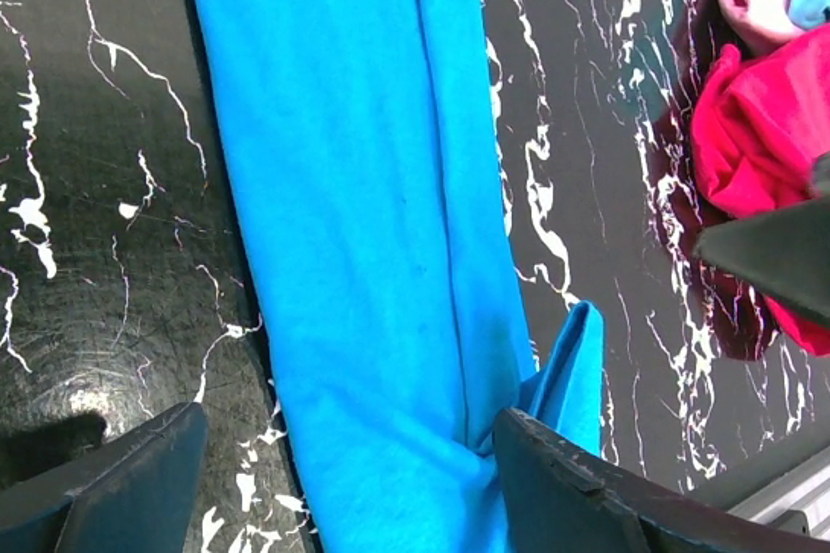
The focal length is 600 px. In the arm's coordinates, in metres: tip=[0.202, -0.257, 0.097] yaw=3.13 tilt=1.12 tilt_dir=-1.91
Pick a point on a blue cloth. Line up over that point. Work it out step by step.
Blue cloth: at (352, 83)
Going straight down, the gripper lands at: (219, 432)
Error right in the picture ≈ 0.048 m
Error up in the picture ≈ 0.153 m
Picture right, in the arm's axes = (cos(yaw), sin(yaw)) = (cos(3.13), sin(3.13)) = (-1.000, 0.012)
Picture up, in the arm's axes = (-sin(yaw), cos(yaw)) = (-0.012, -1.000)
Move = error right * picture right + error up * picture up = 0.048 * (-1.000, 0.012) + 0.153 * (-0.012, -1.000) = (-0.050, -0.152) m
New position = tip + move = (0.202, -0.257) + (-0.050, -0.152) = (0.152, -0.409) m
Length of the move = sqrt((-0.050)^2 + (-0.152)^2) = 0.160 m
Lined up before the move (within 0.02 m)? 0.160 >= 0.02, so no
